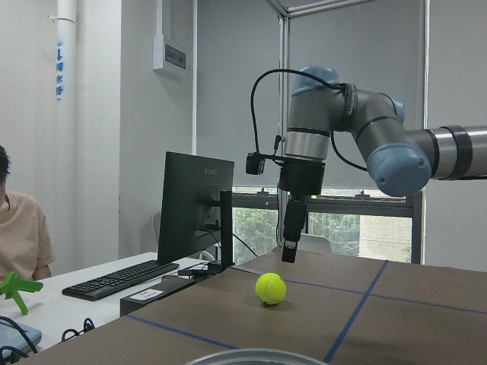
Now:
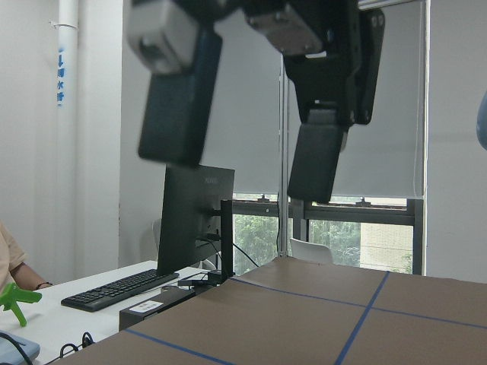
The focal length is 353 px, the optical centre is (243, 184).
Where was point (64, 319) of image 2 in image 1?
[65, 307]
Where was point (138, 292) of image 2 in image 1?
[138, 282]
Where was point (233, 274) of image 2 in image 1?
[232, 263]
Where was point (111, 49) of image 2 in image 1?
[110, 42]
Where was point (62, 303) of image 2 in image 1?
[63, 293]
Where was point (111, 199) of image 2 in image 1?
[111, 193]
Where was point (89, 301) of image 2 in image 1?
[90, 290]
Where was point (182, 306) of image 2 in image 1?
[182, 293]
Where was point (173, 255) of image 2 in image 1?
[173, 244]
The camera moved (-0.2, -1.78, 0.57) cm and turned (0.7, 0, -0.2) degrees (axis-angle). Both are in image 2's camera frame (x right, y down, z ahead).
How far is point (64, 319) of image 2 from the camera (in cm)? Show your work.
Match in image 1: (65, 307)
Lens distortion: small
With the camera's turn undone = (65, 307) rotated by (-0.7, 0, 0.2) degrees = (64, 311)
Shift in y = 311 − 319 = -8 px, too small to triangulate
Estimated depth ≈ 97.8 cm
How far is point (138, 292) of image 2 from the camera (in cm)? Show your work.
Match in image 1: (138, 282)
Lens distortion: small
With the camera's turn undone = (138, 282) rotated by (-0.7, 0, 0.2) degrees = (137, 286)
Shift in y = 286 − 292 = -6 px, too small to triangulate
Estimated depth ≈ 122.2 cm
